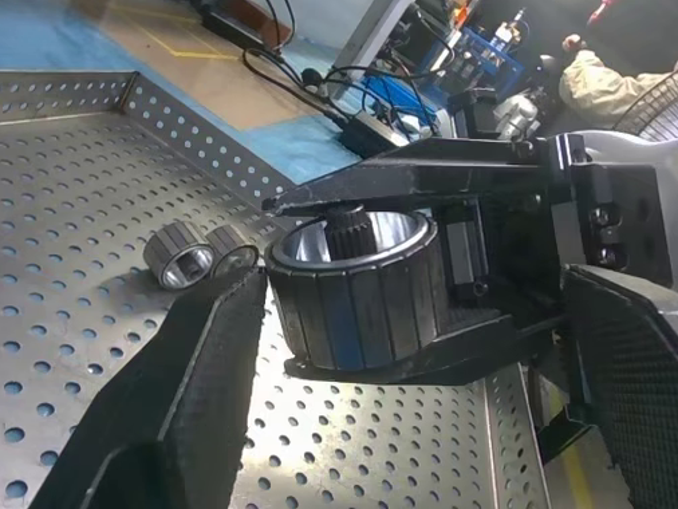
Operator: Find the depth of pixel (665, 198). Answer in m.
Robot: 0.141 metres
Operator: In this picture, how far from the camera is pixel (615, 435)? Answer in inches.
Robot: 3.2 inches
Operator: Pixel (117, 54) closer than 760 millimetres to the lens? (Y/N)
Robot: Y
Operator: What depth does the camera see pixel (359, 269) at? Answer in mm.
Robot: 95 millimetres
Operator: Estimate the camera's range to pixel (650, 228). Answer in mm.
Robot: 135 millimetres
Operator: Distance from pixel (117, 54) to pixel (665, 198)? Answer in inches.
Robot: 21.0 inches
